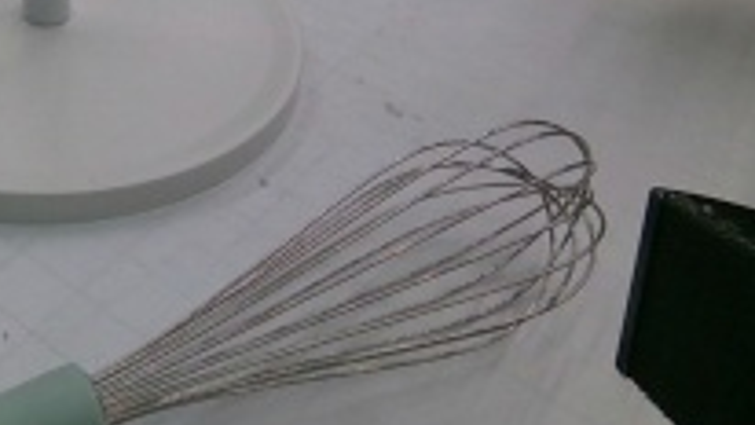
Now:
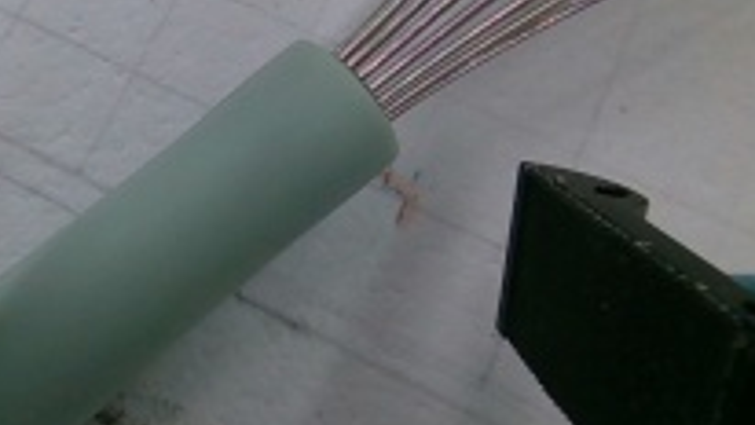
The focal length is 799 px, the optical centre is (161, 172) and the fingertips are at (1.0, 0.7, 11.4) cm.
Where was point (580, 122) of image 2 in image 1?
out of view
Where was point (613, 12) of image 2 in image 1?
[283, 411]
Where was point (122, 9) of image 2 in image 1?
out of view
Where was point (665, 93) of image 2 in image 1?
out of view
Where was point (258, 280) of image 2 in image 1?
out of view
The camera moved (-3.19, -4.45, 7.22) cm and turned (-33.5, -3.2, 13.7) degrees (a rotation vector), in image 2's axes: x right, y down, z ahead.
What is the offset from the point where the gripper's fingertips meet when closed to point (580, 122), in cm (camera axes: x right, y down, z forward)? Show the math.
Same point in image 1: out of view, so can't triangulate
Depth by eye ≈ 12.8 cm
Right of the camera = (x - centre x) * depth / focal length = (580 - 161) * 12.8 / 799 = 6.7 cm
Down from the camera = (y - centre y) * depth / focal length = (122 - 172) * 12.8 / 799 = -0.8 cm
Offset = (right, down, depth) - fingertips = (6.7, -0.8, 12.8) - (1.0, 0.7, 11.4) = (5.7, -1.5, 1.4) cm
Between the fingers? no
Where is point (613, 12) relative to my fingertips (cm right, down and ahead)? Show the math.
Same point in image 1: (283, 411)
Lens distortion: small
Without the rotation = (283, 411) rotated by (33.5, 3.2, -13.7) degrees = (328, -109)
Shift in x = 328 - 613 = -285 px
Pixels from centre = 328 - 161 = 167 px
Depth = (focal length * move right - pixels from centre * move ahead) / shift = (799 * (-3.19) - 167 * 7.22) / (-285) = (-2548.81 - 1205.74) / (-285) = -3754.55 / (-285) = 13.2 cm
Right of the camera = (x - centre x) * depth / focal length = (613 - 161) * 13.2 / 799 = 7.5 cm
Down from the camera = (y - centre y) * depth / focal length = (12 - 172) * 13.2 / 799 = -2.6 cm
Offset = (right, down, depth) - fingertips = (7.5, -2.6, 13.2) - (1.0, 0.7, 11.4) = (6.5, -3.3, 1.8) cm
Between the fingers? no
